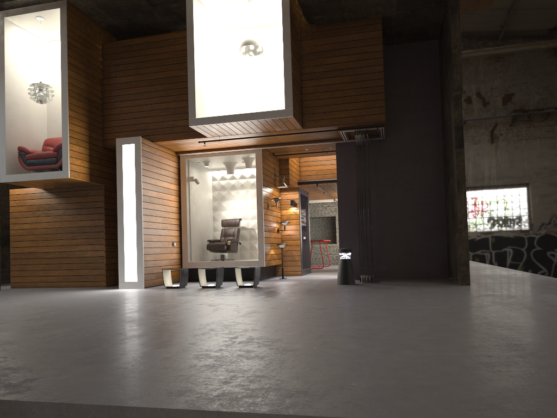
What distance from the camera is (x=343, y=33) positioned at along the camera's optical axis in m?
9.35

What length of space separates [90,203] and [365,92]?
6.29 metres

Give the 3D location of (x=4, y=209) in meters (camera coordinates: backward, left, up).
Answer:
(-13.32, 7.57, 0.66)

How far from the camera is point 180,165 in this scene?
1145 centimetres

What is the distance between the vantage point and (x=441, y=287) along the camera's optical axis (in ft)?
26.2

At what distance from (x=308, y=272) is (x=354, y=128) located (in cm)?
519

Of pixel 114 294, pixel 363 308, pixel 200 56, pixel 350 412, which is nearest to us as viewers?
pixel 350 412

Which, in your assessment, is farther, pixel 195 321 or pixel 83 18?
pixel 83 18

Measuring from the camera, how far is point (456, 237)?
334 inches

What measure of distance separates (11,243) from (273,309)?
813 cm

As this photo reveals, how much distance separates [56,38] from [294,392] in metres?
11.1

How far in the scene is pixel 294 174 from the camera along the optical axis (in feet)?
43.2

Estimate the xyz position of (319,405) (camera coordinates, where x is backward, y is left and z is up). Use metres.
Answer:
(-2.17, -0.19, -0.78)

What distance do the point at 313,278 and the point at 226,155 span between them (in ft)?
11.5

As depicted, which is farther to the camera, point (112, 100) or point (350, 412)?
point (112, 100)

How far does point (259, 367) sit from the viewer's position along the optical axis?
2.90 meters

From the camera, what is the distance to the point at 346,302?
6146 millimetres

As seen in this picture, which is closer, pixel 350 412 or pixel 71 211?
pixel 350 412

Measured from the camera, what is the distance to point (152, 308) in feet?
20.3

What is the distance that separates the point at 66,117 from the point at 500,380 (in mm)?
9233

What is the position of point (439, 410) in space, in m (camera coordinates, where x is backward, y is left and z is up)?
(-2.06, -0.69, -0.76)

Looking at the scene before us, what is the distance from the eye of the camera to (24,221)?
11.0 meters

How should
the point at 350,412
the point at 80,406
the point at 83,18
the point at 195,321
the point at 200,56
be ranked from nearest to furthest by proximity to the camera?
the point at 350,412, the point at 80,406, the point at 195,321, the point at 200,56, the point at 83,18
